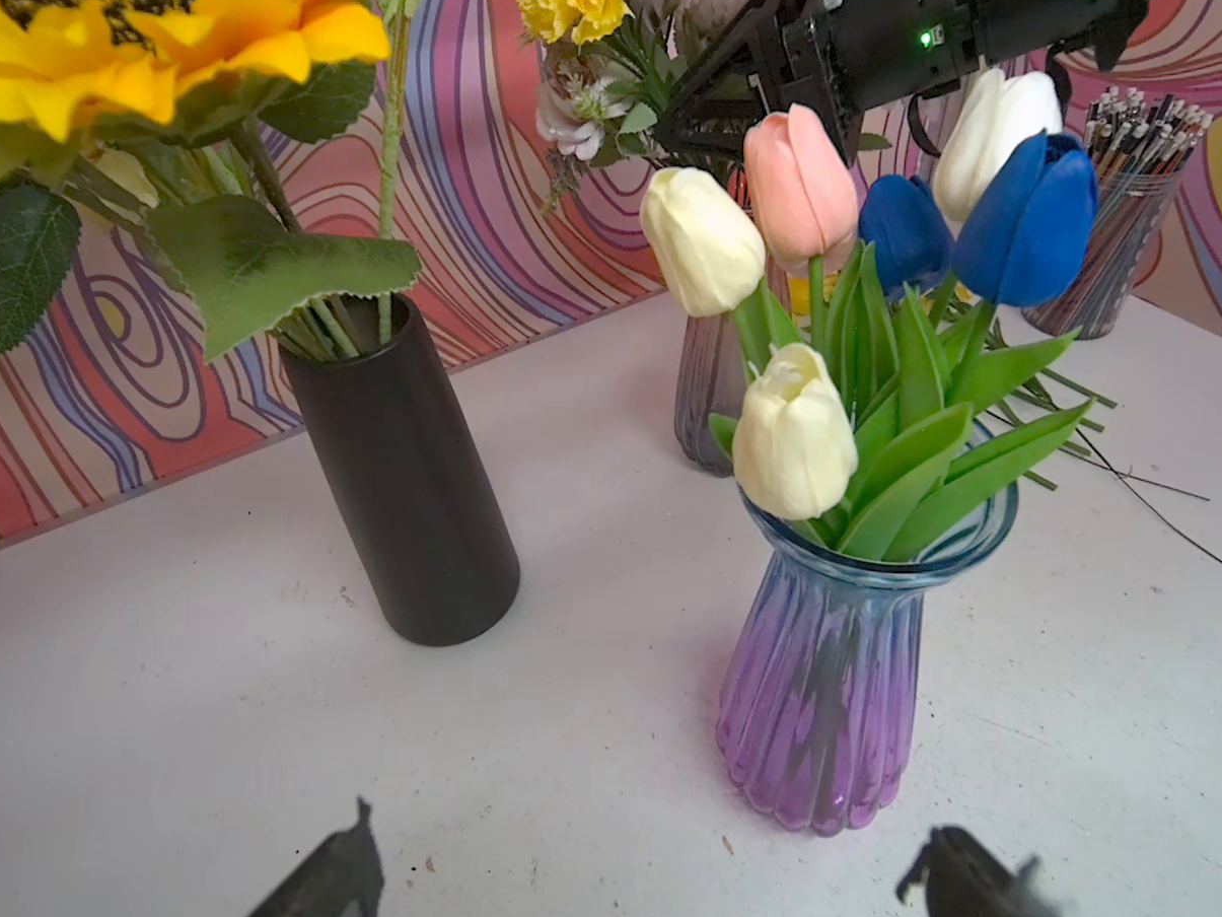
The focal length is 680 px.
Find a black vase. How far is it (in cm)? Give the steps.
Location: (377, 406)
Edge pixels: (337, 506), (475, 450)
Size in pixels = √((475 − 337)² + (506 − 450)²) = 149 px
Real size ≈ 8.1 cm
Depth = focal length × real size / size in pixels = 680 × 8.1 / 149 = 37.0 cm
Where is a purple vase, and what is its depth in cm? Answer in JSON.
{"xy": [816, 702], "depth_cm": 30.0}
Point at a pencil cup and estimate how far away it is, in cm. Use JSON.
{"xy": [1135, 199], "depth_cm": 57.1}
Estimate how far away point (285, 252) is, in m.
0.177
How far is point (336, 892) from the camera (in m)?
0.088
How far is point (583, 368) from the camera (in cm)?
67.4
